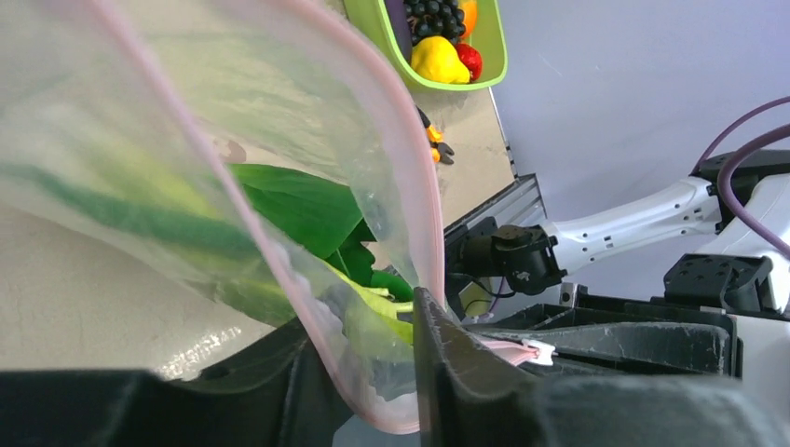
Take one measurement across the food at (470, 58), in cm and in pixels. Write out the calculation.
Actual size ≈ 5.6 cm
Edges: (462, 42), (479, 76)
Apparent size = √((479 − 462)² + (76 − 42)²) = 38 px
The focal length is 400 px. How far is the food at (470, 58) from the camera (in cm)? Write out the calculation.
Depth = focal length × actual size / apparent size = 400 × 5.6 / 38 = 58.9 cm
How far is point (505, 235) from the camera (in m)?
0.554
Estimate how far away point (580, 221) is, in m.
0.524
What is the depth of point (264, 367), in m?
0.074
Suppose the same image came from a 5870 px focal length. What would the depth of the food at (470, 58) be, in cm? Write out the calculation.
Depth = focal length × actual size / apparent size = 5870 × 5.6 / 38 = 865.1 cm
